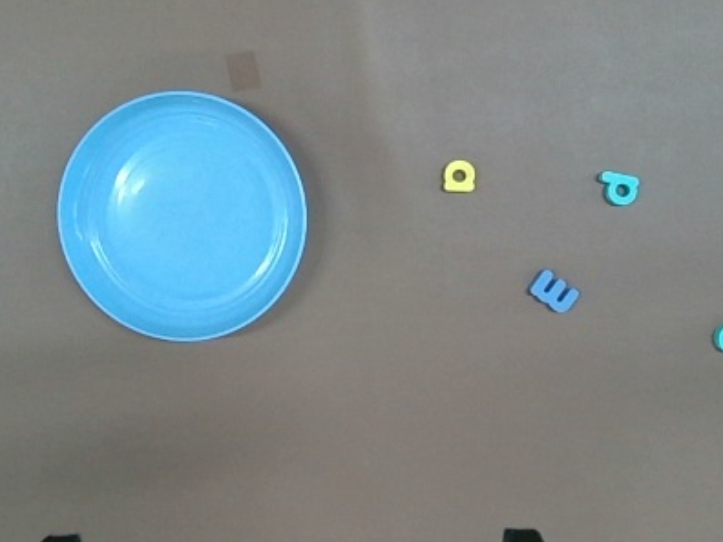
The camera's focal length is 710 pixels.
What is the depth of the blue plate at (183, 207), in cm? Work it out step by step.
True size ≈ 19.8 cm
Edges: (182, 92), (182, 340)
Size in the image = 340 - 92 = 248 px
Depth = focal length · true size / size in the image = 710 · 19.8 / 248 = 56.7 cm
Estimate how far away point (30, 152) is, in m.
0.578
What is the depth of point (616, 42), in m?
0.572
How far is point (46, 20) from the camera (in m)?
0.567
